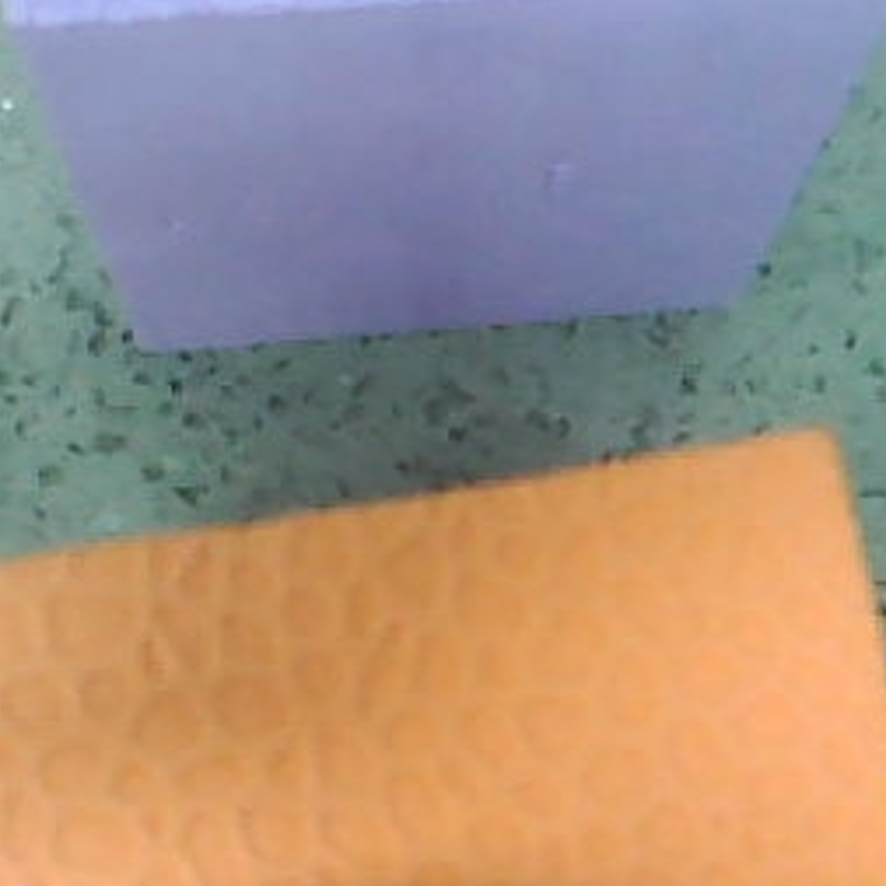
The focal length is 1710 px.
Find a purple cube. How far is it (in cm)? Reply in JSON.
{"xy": [393, 47], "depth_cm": 11.5}
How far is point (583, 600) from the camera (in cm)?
9.2
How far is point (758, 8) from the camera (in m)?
0.115
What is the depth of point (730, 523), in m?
0.093
